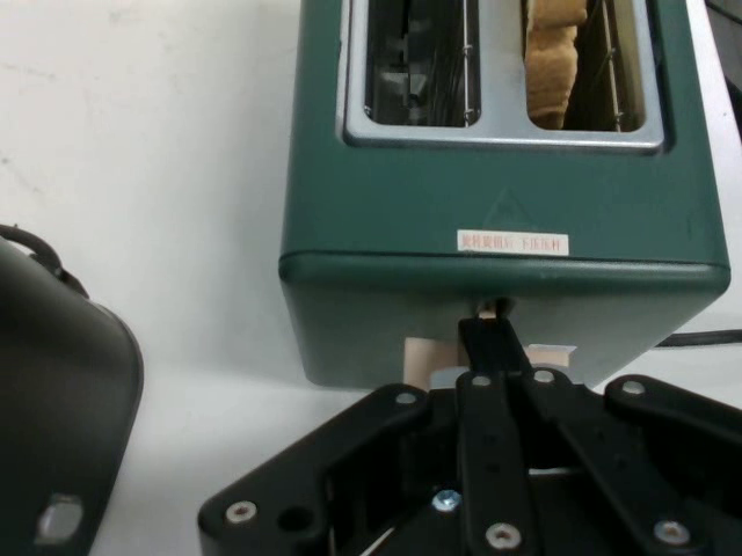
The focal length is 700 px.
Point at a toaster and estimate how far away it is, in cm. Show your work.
Pixel: (438, 209)
Edge pixels: (288, 193), (715, 193)
Size in the image = 715 − 288 = 427 px
True size ≈ 12.1 cm
Depth = focal length × true size / size in the image = 700 × 12.1 / 427 = 19.8 cm
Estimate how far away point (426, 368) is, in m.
0.230
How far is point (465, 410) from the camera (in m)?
0.133
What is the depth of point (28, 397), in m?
0.240
